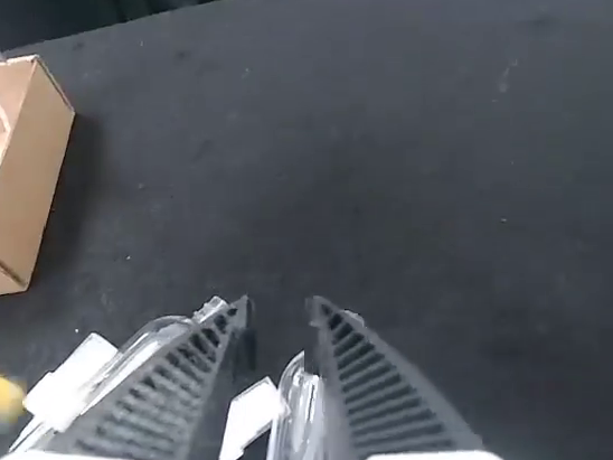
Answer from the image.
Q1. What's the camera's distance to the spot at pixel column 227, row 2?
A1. 0.388 m

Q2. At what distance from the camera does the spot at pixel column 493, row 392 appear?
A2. 0.202 m

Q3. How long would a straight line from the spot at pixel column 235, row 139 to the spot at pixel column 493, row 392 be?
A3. 0.195 m

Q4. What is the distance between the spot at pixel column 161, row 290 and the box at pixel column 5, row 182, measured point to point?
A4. 0.104 m

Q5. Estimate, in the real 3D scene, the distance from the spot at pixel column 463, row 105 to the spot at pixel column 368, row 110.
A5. 0.052 m

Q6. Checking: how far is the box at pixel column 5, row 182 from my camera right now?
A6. 0.267 m

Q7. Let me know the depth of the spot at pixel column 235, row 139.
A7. 0.305 m

